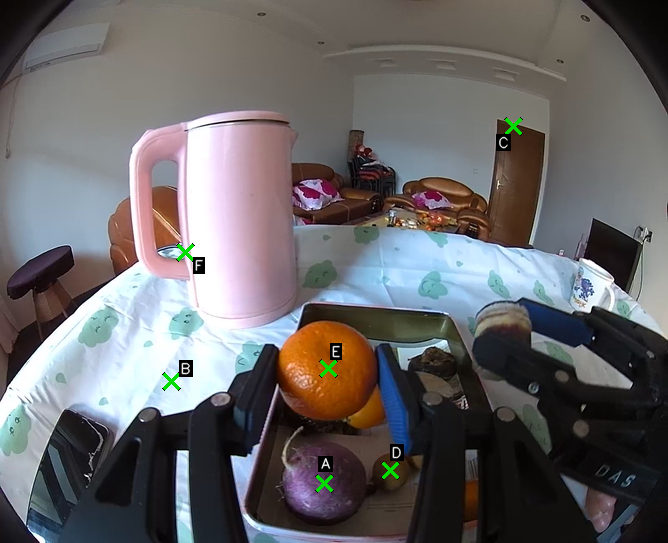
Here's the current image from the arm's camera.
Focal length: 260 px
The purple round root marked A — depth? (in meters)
0.095 metres.
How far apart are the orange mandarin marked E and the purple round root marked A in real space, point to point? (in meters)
0.061 metres.
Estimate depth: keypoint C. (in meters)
2.682 metres.
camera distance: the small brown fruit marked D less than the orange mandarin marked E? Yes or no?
No.
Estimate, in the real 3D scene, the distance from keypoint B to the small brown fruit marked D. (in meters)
0.198 metres.
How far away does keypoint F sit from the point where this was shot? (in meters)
0.249 metres.
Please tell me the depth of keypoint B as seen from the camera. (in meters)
0.194 metres.
